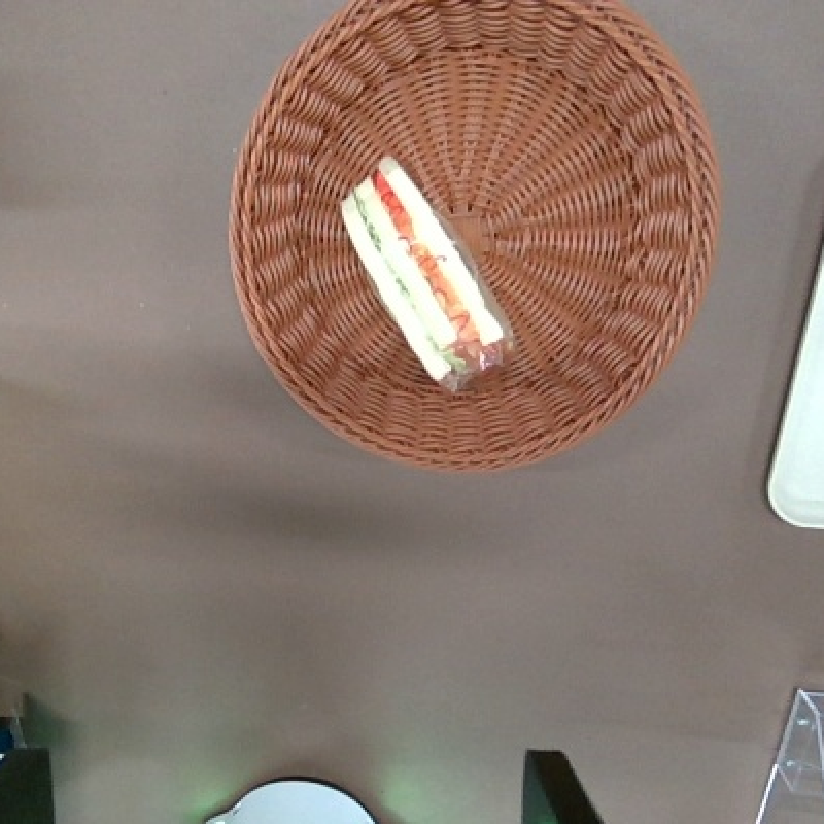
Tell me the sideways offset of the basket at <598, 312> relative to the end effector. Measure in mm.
right 177

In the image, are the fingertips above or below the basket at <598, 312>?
below

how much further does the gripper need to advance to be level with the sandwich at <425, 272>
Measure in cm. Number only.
32.2

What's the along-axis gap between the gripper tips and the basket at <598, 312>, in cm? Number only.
39.1

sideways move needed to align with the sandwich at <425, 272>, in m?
right 0.055

